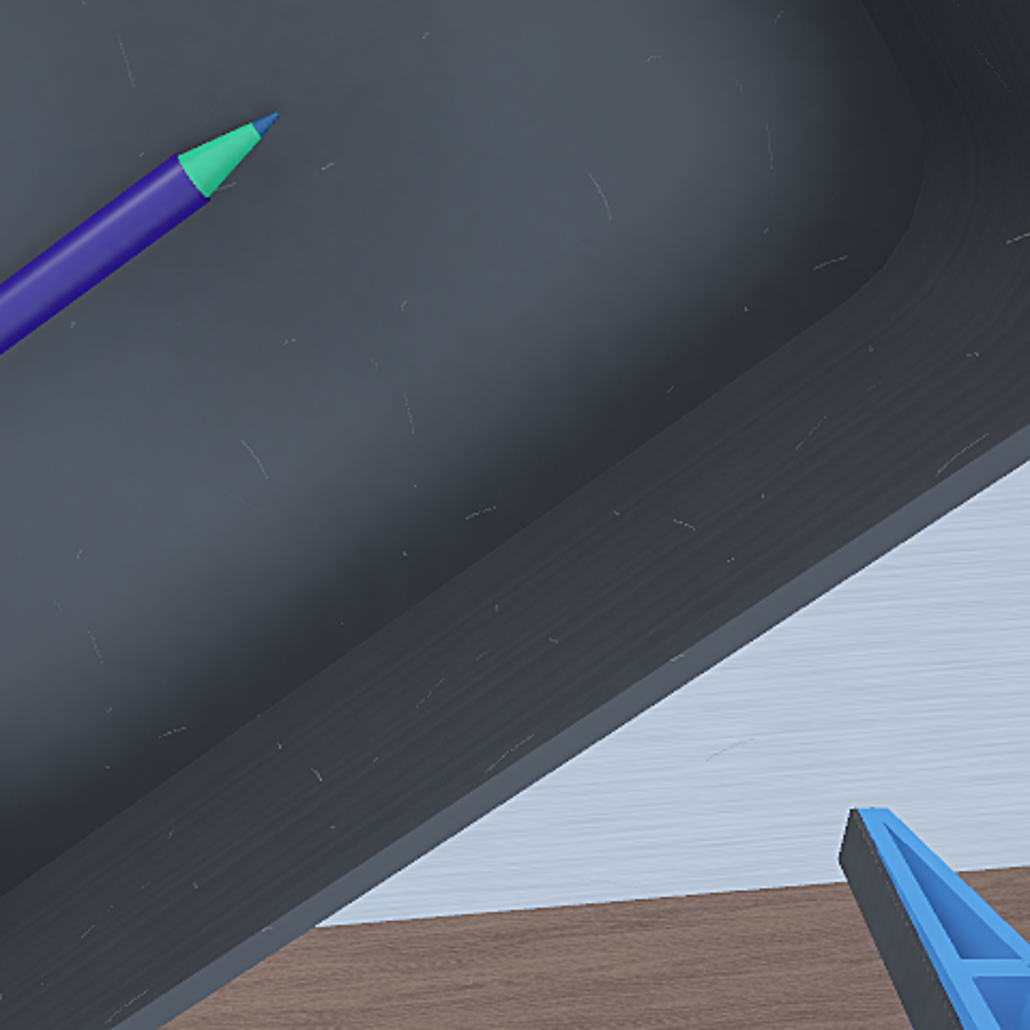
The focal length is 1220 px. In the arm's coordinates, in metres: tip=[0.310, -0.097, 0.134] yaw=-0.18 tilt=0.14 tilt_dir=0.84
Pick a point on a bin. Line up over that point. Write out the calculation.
Bin: at (215, 460)
Spot straight below the gripper: (324, 441)
Gap right in the picture ~ -0.020 m
Gap up in the picture ~ -0.003 m
Picture right, in the arm's axes = (cos(yaw), sin(yaw)) = (cos(-0.18), sin(-0.18)) = (0.984, -0.179)
Picture up, in the arm's axes = (-sin(yaw), cos(yaw)) = (0.179, 0.984)
Move = gap right * picture right + gap up * picture up = -0.020 * (0.984, -0.179) + (-0.003) * (0.179, 0.984) = (-0.020, 0.001) m
New position = tip + move = (0.310, -0.097) + (-0.020, 0.001) = (0.290, -0.096) m
Length of the move = sqrt((-0.020)**2 + 0.001**2) = 0.02002 m
Lined up before moving (within 0.02 m)? 0.02002 >= 0.02, so no
